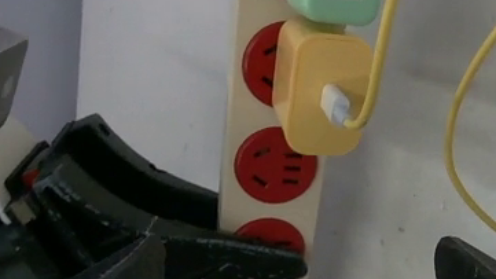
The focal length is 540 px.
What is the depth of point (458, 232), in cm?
25.5
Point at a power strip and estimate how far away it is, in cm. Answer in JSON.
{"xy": [269, 184], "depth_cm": 24.2}
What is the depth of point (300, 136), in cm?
18.7
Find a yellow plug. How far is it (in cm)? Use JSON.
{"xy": [318, 57], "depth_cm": 17.7}
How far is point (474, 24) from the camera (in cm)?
23.9
